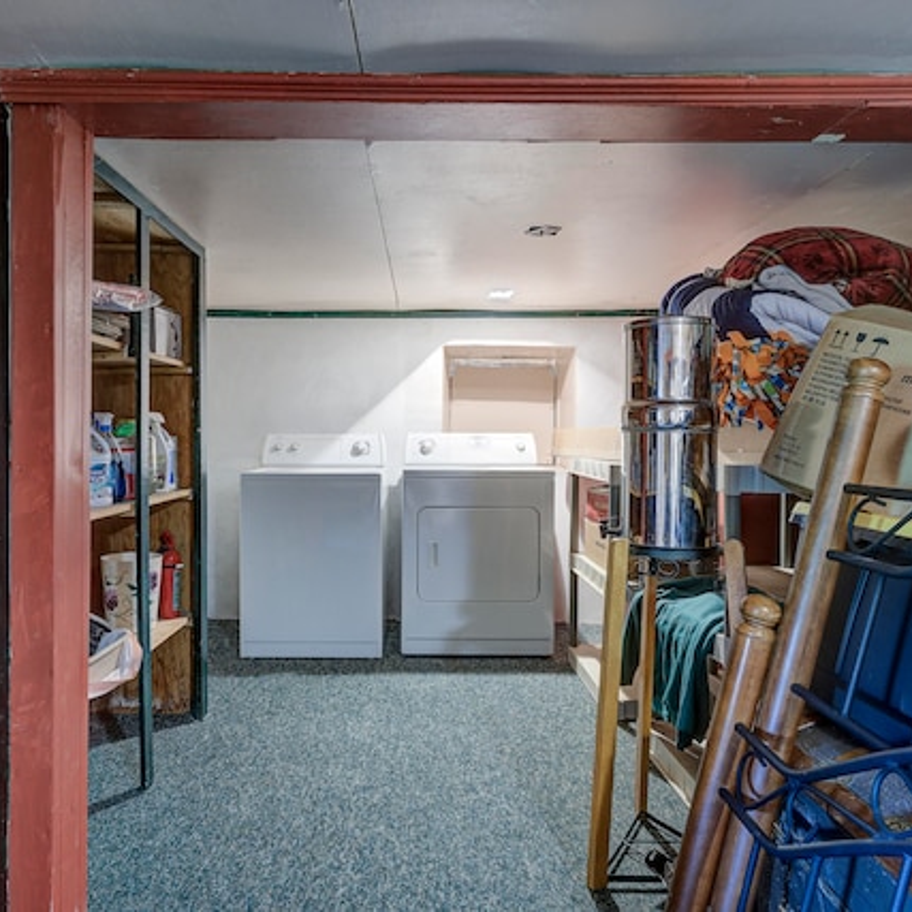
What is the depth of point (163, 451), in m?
2.352
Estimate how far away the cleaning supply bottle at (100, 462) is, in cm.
191.4
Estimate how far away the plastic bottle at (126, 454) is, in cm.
202.7
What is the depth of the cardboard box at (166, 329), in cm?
227.7
